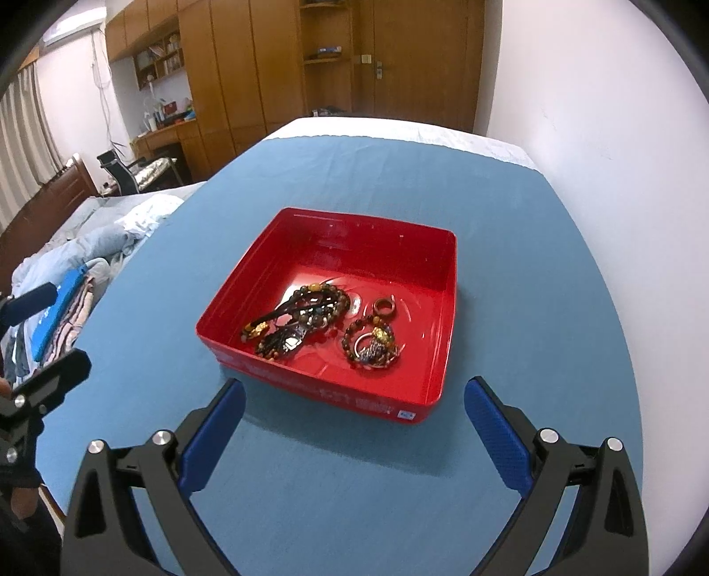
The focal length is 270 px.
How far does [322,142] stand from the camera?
2.461 ft

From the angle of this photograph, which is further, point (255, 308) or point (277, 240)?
point (277, 240)

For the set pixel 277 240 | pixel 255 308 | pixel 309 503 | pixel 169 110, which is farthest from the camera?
pixel 169 110

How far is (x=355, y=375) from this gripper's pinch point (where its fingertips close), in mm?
165

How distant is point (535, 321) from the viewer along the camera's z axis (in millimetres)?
324

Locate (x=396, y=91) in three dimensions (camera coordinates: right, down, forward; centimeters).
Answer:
(37.1, -190.0, 189.8)

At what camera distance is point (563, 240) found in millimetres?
448

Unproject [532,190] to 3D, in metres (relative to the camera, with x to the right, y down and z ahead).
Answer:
(0.488, -0.307, 0.585)

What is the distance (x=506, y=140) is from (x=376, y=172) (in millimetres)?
1136

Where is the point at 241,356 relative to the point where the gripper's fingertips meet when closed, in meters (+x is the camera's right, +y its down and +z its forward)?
(-0.109, 0.015, 0.110)

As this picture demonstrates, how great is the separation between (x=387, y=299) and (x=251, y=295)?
7.07 inches

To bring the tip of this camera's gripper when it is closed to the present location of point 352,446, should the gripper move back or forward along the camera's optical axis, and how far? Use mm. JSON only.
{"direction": "forward", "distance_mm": 111}

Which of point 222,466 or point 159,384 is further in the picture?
point 159,384

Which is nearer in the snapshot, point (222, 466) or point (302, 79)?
point (222, 466)

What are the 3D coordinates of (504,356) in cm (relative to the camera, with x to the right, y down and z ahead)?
(18.4, 6.7, 29.4)

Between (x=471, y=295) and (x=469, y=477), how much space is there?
23.7cm

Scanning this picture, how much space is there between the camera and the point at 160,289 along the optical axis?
378mm

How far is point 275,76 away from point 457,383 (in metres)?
2.26

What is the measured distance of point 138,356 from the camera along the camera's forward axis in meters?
0.30

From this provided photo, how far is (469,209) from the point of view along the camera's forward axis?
493 mm

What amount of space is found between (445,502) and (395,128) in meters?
1.06

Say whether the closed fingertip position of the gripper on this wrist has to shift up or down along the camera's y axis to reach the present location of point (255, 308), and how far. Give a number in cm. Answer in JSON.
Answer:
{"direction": "up", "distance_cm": 2.8}

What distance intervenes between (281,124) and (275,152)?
1504mm

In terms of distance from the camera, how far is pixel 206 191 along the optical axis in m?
0.58

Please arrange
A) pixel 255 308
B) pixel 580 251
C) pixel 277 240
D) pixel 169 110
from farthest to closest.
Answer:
pixel 169 110, pixel 580 251, pixel 277 240, pixel 255 308

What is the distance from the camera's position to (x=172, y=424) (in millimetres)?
243

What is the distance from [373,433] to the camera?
249mm
